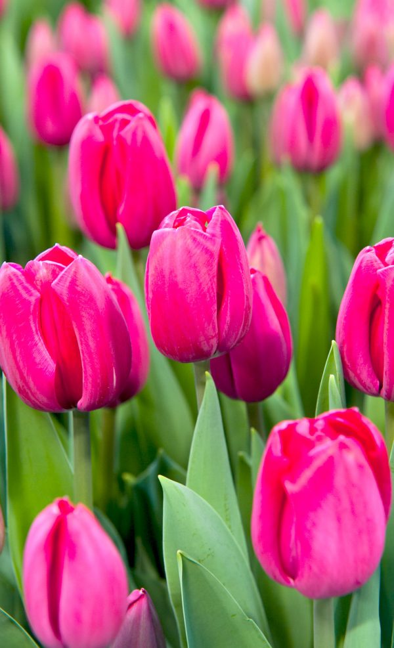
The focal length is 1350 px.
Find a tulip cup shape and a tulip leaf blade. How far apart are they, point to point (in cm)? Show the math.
Tulip cup shape: pixel (197, 285), depth ≈ 50.6 cm
Tulip leaf blade: pixel (213, 464), depth ≈ 54.2 cm
Difference across the image ≈ 7.1 cm
Depth difference = 54.2 − 50.6 = 3.6 cm
Distance = √(difference across the image² + depth difference²) = √(7.1² + 3.6²) = 8.0 cm
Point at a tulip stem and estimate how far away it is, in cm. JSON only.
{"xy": [82, 458], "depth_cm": 54.5}
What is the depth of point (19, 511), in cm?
58.5
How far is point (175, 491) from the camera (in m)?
0.501
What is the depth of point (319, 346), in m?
0.729
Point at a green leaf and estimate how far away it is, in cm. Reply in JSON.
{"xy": [31, 469], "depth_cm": 58.3}
